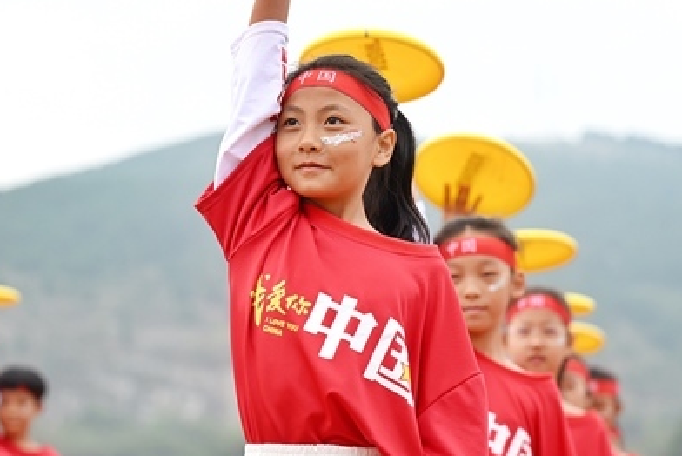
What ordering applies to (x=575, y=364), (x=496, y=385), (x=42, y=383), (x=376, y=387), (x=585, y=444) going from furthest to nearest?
(x=42, y=383)
(x=575, y=364)
(x=585, y=444)
(x=496, y=385)
(x=376, y=387)

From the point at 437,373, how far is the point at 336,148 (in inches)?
22.3

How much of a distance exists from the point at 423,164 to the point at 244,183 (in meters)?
5.38

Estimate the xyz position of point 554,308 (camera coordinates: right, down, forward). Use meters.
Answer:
(0.86, 0.33, 13.57)

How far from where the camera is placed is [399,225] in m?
8.23

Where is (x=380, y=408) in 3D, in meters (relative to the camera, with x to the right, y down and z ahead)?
(0.08, 0.39, 7.26)

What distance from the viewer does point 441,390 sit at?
24.6 ft

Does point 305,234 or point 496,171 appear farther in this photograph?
point 496,171

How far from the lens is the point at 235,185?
771 centimetres

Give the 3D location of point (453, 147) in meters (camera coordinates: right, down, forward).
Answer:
(0.43, -0.31, 12.96)

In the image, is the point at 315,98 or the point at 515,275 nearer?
the point at 315,98

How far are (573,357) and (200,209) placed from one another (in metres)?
8.58

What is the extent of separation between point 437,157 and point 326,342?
5845mm

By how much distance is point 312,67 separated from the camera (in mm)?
7886

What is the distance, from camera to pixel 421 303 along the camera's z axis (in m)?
7.54

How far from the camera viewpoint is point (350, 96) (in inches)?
305

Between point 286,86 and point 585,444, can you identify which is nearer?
point 286,86

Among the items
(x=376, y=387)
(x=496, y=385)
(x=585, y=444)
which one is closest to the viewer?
(x=376, y=387)

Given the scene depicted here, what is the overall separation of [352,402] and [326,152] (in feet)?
2.37

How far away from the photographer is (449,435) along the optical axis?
24.4 ft

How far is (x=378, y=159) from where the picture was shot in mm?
7933

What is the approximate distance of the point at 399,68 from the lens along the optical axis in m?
11.3

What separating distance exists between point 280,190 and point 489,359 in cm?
291
